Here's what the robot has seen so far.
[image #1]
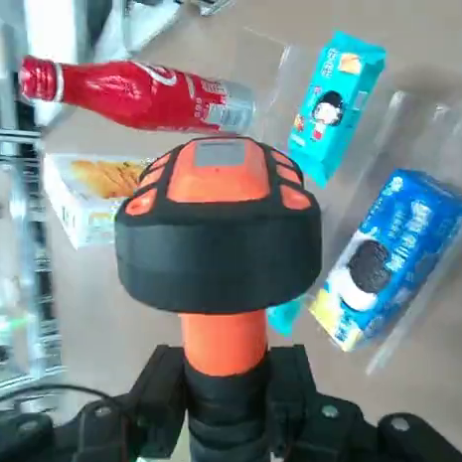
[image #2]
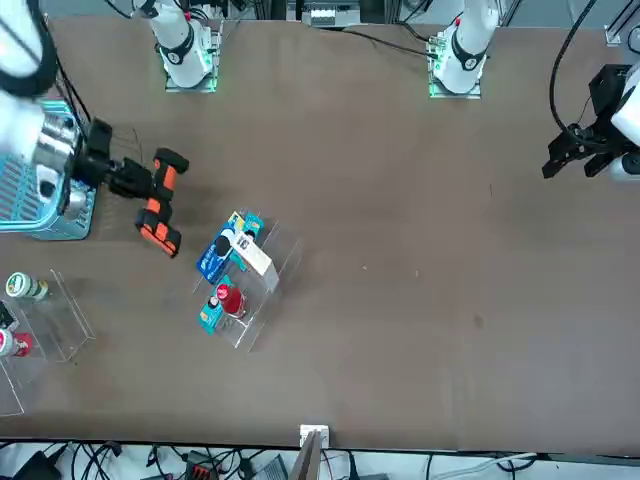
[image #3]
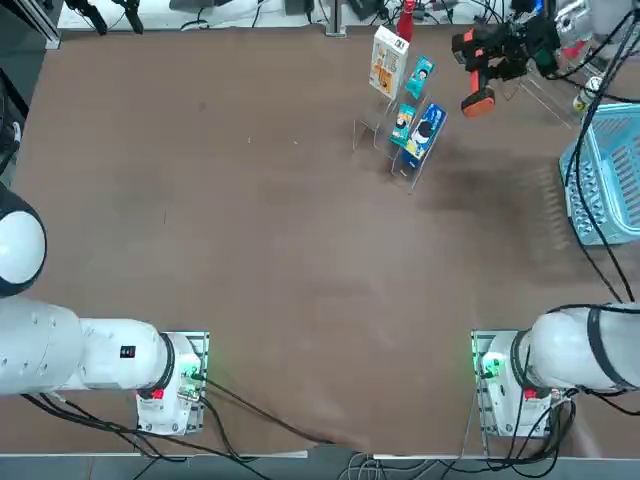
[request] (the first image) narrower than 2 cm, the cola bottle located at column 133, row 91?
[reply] Nope
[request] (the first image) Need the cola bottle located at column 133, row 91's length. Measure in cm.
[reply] 18.3 cm
